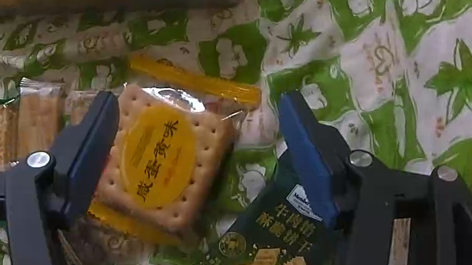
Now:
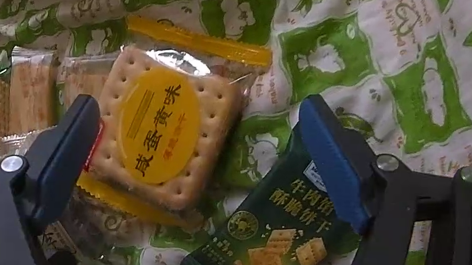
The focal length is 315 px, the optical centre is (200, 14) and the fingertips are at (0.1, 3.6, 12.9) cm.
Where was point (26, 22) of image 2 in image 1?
[35, 56]
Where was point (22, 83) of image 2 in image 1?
[31, 113]
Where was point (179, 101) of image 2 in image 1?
[176, 134]
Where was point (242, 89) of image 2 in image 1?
[233, 124]
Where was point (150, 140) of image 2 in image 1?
[150, 168]
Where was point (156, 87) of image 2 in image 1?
[156, 122]
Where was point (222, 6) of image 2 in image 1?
[217, 48]
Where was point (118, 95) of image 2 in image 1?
[122, 128]
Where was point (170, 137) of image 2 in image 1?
[168, 166]
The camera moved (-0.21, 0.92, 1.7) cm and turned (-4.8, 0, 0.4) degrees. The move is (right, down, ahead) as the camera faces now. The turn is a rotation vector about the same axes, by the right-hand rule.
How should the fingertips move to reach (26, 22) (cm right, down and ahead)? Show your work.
In image 1: (35, 56)
Lens distortion: large, but it mostly cancels out here
Corrected for the turn = (35, 56) rotated by (4.8, 0, -0.4) degrees = (36, 31)
Disparity in x = 36 - 26 = 10 px
Pixels from centre = 36 - 200 = -164 px
Depth = (focal length * move right - pixels from centre * move ahead) / disparity = (315 * (-0.21) - (-164) * 1.7) / 10 = (-66.15 - (-278.8)) / 10 = 212.65 / 10 = 21.3 cm
Right of the camera ≈ -13.2 cm
Down from the camera ≈ 0.6 cm
From the fingertips = (right, down, depth) - fingertips = (-13.2, 0.6, 21.3) - (0.1, 3.6, 12.9) = (-13.3, -3.0, 8.4) cm
If I closed now, would that point be between the fingertips? no
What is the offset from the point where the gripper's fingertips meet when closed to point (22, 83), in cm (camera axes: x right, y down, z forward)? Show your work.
In image 1: (31, 113)
Lens distortion: too large to triangulate
Depth ≈ 18.7 cm
Right of the camera ≈ -12.2 cm
Down from the camera ≈ 4.7 cm
From the fingertips = (right, down, depth) - fingertips = (-12.2, 4.7, 18.7) - (0.1, 3.6, 12.9) = (-12.3, 1.1, 5.8) cm
If I closed now, would that point be between the fingertips? no
